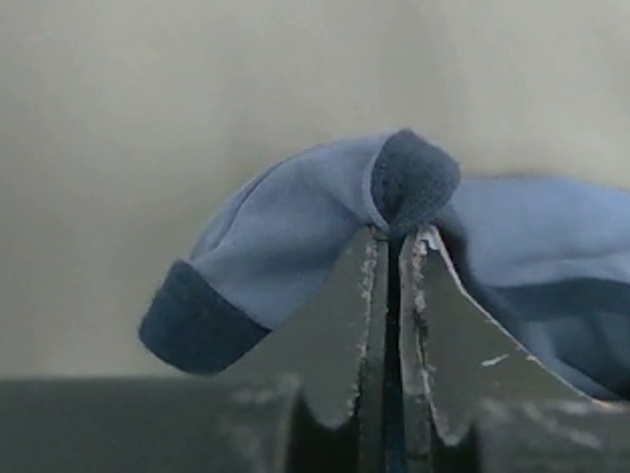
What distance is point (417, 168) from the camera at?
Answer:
roughly 6 inches
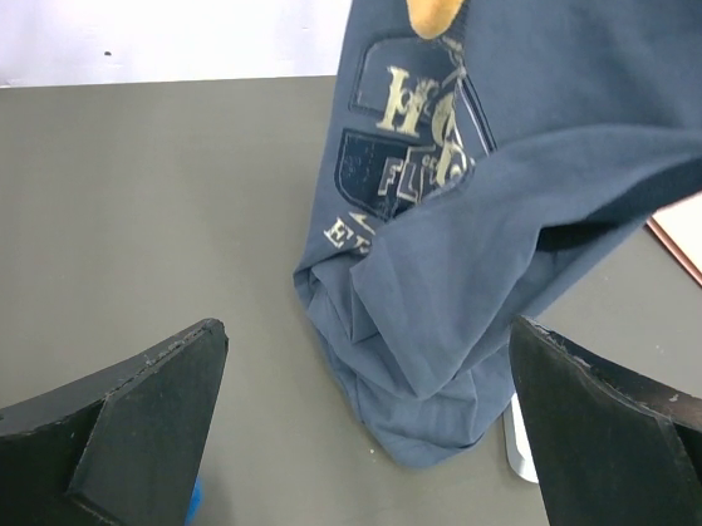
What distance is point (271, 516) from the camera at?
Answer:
roughly 13 inches
